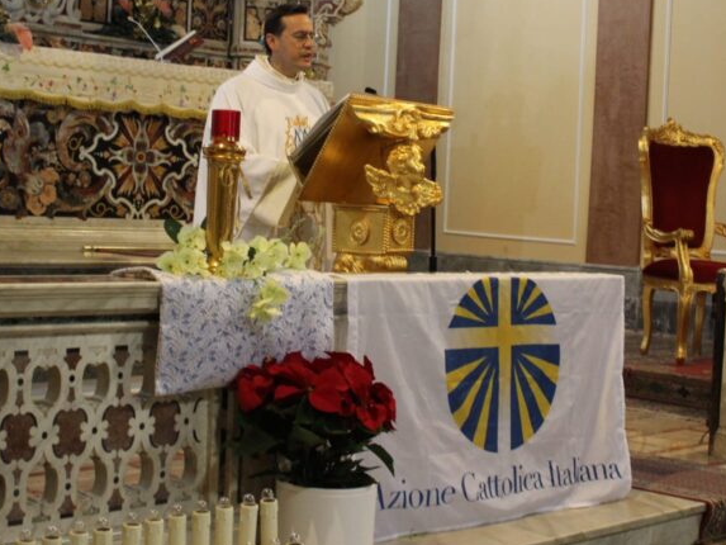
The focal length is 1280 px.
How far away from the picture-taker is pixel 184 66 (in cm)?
682

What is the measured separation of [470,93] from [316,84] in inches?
129

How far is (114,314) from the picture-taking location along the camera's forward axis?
10.6 feet

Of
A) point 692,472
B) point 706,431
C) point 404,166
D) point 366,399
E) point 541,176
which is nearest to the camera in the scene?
point 366,399

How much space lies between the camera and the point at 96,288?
10.4 ft

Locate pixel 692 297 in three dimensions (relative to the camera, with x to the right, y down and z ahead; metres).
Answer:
(1.81, 0.14, 7.02)

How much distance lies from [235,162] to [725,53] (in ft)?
19.1

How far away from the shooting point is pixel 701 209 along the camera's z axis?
24.2 ft

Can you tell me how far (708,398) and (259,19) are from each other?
11.9 feet

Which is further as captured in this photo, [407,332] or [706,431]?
[706,431]

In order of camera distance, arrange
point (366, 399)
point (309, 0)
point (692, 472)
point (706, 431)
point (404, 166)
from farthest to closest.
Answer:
point (309, 0)
point (706, 431)
point (692, 472)
point (404, 166)
point (366, 399)

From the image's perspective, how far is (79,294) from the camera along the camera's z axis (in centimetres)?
313

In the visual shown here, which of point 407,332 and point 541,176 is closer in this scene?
point 407,332

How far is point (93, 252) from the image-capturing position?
602 centimetres

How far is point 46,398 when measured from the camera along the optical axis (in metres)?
3.20

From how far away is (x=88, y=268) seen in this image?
240 inches

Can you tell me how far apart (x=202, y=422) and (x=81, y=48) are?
161 inches

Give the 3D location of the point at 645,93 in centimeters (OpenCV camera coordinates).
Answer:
(198, -125, 887)

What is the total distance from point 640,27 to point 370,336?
5781 millimetres

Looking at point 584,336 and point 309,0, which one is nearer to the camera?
point 584,336

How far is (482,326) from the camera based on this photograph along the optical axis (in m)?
4.01

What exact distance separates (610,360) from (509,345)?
0.53 meters

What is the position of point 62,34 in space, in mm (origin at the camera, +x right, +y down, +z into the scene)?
(-1620, -1282, 6911)
